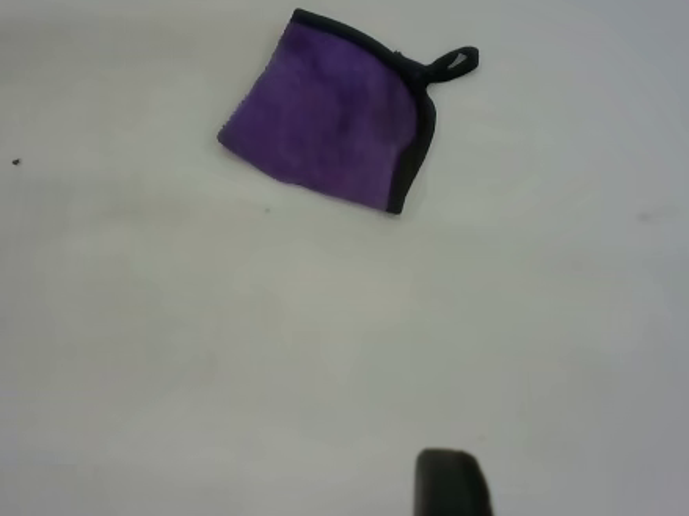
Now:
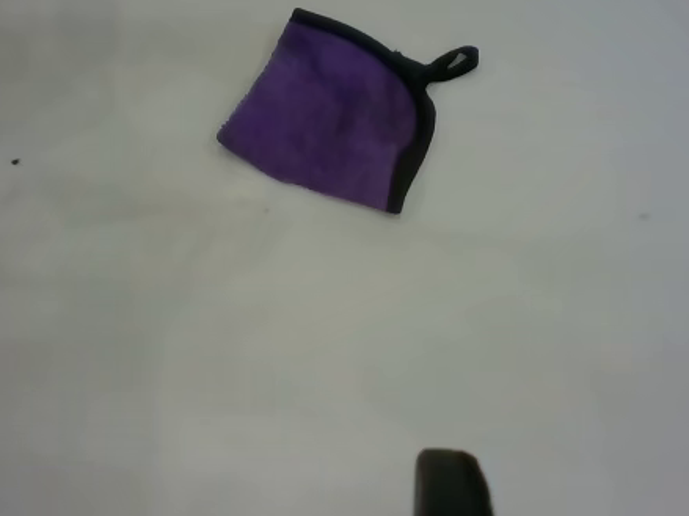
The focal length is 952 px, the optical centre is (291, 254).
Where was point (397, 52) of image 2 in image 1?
[398, 53]
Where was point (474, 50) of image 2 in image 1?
[474, 51]
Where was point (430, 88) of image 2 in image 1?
[431, 89]
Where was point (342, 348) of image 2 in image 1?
[342, 348]
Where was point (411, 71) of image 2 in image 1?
[412, 71]
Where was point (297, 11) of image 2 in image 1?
[298, 12]
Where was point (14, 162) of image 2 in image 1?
[15, 162]
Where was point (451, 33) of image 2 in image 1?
[449, 33]
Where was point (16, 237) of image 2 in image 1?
[16, 237]
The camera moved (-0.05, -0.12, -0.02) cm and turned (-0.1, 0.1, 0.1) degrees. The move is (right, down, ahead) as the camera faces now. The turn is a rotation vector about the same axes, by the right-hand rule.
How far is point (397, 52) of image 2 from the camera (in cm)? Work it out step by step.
Match in image 1: (398, 53)
Lens distortion: small
Without the rotation = (398, 53) rotated by (0.1, -0.1, -0.1) degrees = (396, 51)
Disparity in x = 396 - 397 = -1 px, too small to triangulate
Depth: about 61.5 cm
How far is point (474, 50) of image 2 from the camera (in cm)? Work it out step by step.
Match in image 1: (474, 51)
Lens distortion: small
Without the rotation = (474, 51) rotated by (0.1, -0.1, -0.1) degrees = (472, 49)
Disparity in x = 472 - 474 = -2 px, too small to triangulate
Depth: about 62.3 cm
